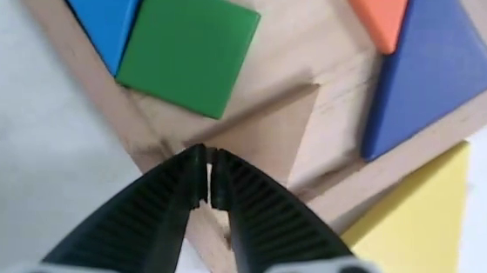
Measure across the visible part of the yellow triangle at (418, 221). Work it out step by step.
Real size ≈ 3.3 cm
Endpoints: (363, 215), (462, 226)
Apparent size = √((462 - 363)² + (226 - 215)²) = 100 px
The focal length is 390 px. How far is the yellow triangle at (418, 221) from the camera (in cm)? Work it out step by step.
Depth = focal length · real size / apparent size = 390 · 3.3 / 100 = 12.9 cm
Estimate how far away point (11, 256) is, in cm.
14.0
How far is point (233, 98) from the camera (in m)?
0.129
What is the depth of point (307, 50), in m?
0.128
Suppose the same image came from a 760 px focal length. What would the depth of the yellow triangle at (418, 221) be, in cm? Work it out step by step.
Depth = focal length · real size / apparent size = 760 · 3.3 / 100 = 25.1 cm
